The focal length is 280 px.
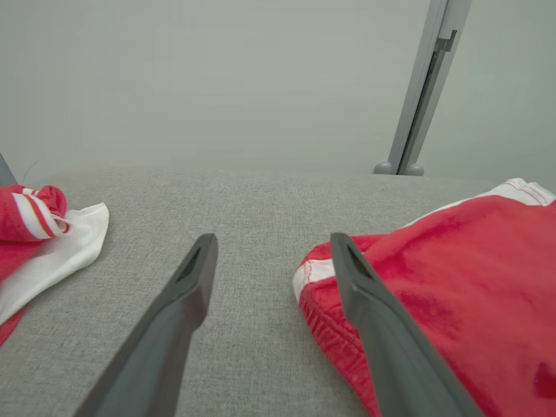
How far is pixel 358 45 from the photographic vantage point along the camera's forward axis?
53.6 cm

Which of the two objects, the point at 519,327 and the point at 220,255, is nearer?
the point at 519,327

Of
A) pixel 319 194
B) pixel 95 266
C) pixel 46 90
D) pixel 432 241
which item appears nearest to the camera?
pixel 432 241

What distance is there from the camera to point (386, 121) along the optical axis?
612mm

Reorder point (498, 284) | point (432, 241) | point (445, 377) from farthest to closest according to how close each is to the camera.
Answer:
point (432, 241) → point (498, 284) → point (445, 377)

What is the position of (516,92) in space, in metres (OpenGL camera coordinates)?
(0.478, 0.232, -0.555)

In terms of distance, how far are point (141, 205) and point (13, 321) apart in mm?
132

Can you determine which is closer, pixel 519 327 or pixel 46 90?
pixel 519 327

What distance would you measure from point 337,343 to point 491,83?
65.9cm

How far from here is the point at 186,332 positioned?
7.5 cm

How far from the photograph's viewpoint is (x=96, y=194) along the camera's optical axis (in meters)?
0.29

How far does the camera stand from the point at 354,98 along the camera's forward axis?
58.8 cm

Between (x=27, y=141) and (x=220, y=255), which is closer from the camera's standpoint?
(x=220, y=255)

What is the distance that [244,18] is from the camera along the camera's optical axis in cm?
52.3

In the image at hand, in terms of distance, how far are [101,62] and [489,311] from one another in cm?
72.4

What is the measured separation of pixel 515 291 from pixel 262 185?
0.23m

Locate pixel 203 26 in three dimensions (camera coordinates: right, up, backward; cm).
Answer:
(-13.7, 33.7, -53.4)

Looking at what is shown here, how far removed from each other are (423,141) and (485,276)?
564mm

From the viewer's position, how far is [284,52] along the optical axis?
0.55m

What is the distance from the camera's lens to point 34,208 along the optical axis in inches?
6.94

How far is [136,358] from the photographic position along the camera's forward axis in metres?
0.06

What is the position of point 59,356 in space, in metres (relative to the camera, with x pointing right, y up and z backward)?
(-0.116, -0.079, -0.144)

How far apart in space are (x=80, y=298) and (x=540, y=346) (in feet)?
0.80
